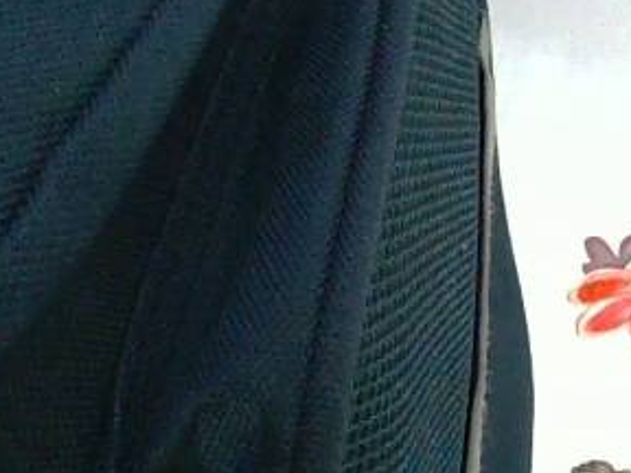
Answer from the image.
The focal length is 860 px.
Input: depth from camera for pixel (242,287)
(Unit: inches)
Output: 3.9 inches
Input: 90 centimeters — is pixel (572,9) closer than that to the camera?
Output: Yes
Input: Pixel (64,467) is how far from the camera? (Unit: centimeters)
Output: 10.3 centimeters
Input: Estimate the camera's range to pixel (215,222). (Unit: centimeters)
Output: 11.1 centimeters
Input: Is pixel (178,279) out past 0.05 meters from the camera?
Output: Yes
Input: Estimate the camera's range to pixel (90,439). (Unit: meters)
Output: 0.106 meters
